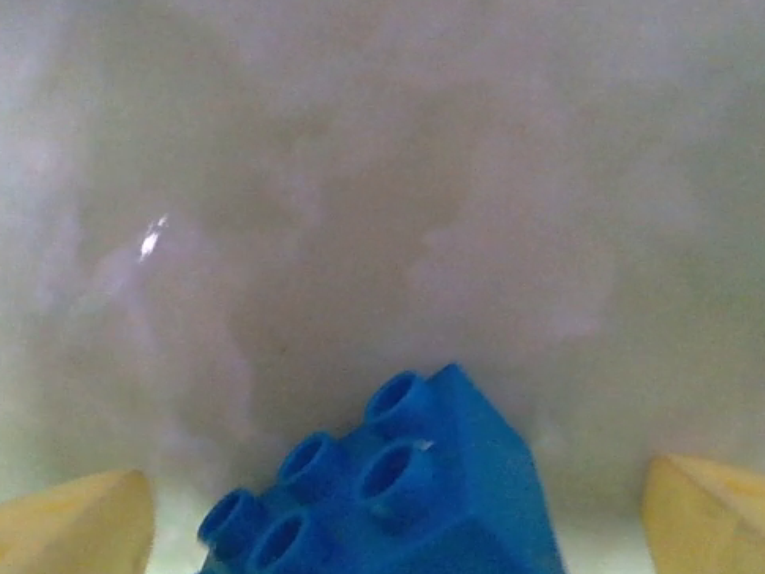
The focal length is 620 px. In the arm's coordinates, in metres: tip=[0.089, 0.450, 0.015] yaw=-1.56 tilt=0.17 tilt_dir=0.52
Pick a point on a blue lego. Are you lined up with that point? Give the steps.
Blue lego: pixel (396, 519)
Spot straight below the gripper: (397, 481)
Offset right in the image ≈ 0.002 m
Offset up in the image ≈ 0.014 m, ignoring height (the point only appears below the landing spot because of the viewpoint)
Image right, in the arm's axes = (cos(yaw), sin(yaw)) = (cos(-1.56), sin(-1.56)) = (0.011, -1.000)
Image up, in the arm's axes = (-sin(yaw), cos(yaw)) = (1.000, 0.011)
Move = offset right · image right + offset up · image up = 0.002 · (0.011, -1.000) + 0.014 · (1.000, 0.011) = (0.014, -0.002) m
Goal = tip + move = (0.089, 0.450) + (0.014, -0.002) = (0.103, 0.448) m
Length of the move = √(0.014² + (-0.002)²) = 0.014 m
Lined up (within 0.02 m)? 0.014 < 0.02, so yes
